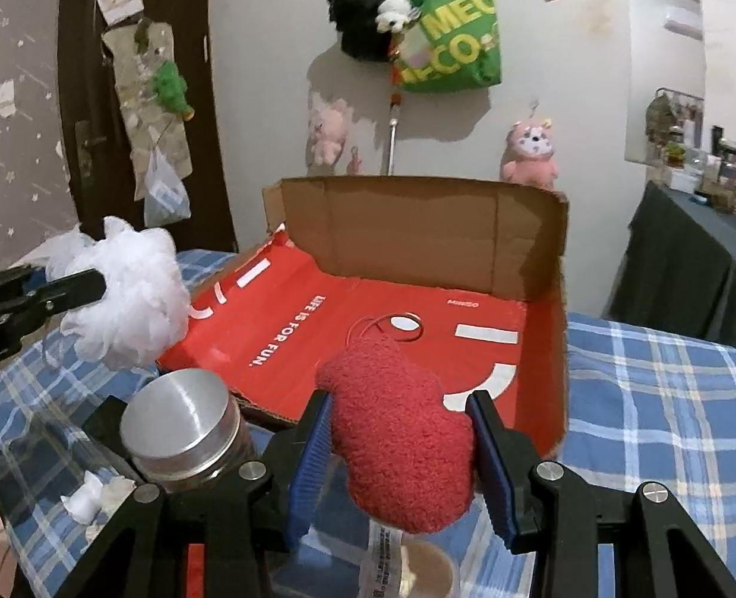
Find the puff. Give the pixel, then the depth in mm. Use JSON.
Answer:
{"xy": [127, 298], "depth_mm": 174}

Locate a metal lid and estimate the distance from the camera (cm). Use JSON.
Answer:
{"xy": [182, 420], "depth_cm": 13.2}

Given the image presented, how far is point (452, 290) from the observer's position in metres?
0.440

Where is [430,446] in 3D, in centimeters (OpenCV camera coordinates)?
(1.7, 4.1, 9.4)

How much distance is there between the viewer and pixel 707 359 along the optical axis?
26.8 centimetres

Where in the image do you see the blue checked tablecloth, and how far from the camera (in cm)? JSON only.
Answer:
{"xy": [667, 402], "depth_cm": 24.2}

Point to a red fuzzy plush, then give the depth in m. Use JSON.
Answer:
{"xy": [401, 437], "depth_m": 0.097}

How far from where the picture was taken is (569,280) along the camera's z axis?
1.243 metres

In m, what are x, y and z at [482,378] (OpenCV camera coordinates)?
(0.101, 0.071, 0.310)

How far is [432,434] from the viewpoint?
0.096m

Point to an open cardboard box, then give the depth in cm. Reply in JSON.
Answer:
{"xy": [418, 237], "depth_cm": 42.8}

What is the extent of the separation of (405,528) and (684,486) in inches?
9.78

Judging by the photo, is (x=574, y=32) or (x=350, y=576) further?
(x=574, y=32)

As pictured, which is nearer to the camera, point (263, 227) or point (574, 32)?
point (574, 32)

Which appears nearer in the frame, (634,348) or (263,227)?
(634,348)

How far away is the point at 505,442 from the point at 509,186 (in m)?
0.328

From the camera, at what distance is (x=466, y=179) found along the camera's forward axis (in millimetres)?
369

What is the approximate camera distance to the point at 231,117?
4.996 ft

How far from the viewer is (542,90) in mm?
965

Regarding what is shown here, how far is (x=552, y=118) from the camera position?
996 mm

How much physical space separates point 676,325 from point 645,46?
2.982 ft

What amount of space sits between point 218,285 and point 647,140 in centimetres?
129.0
